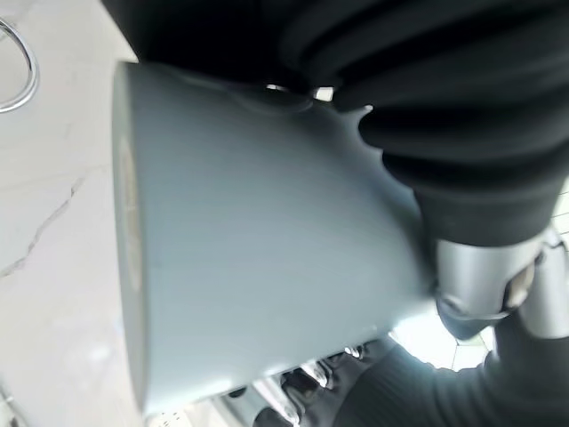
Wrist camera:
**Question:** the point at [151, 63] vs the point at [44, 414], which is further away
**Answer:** The point at [44, 414]

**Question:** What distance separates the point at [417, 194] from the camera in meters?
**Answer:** Around 0.074 meters

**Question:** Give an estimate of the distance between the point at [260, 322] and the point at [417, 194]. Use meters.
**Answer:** Around 0.052 meters

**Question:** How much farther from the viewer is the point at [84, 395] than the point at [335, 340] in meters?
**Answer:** Around 0.441 meters

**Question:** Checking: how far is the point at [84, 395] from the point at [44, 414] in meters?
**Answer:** Around 0.061 meters

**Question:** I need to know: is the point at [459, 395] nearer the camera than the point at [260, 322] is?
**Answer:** No

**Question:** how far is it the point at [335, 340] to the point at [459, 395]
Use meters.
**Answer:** Around 0.116 meters

